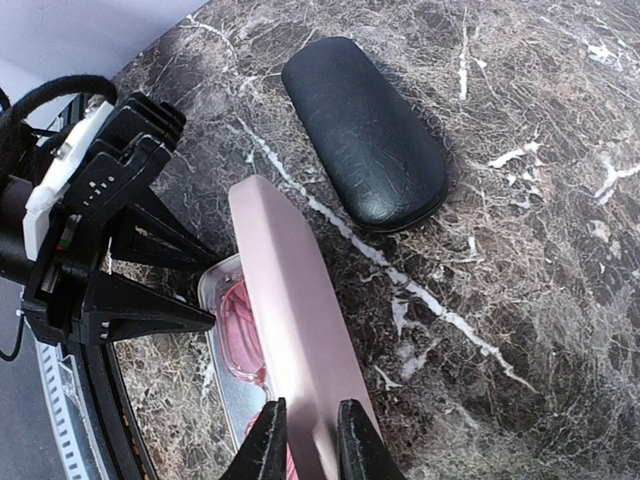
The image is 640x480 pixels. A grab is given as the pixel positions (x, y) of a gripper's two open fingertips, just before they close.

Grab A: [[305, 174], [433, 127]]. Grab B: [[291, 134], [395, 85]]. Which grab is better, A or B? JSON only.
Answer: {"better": "B", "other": "blocked"}

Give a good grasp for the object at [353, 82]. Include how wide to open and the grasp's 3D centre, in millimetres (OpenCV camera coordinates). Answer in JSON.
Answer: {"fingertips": [[295, 150], [403, 90]], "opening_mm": 84, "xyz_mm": [26, -81, 217]}

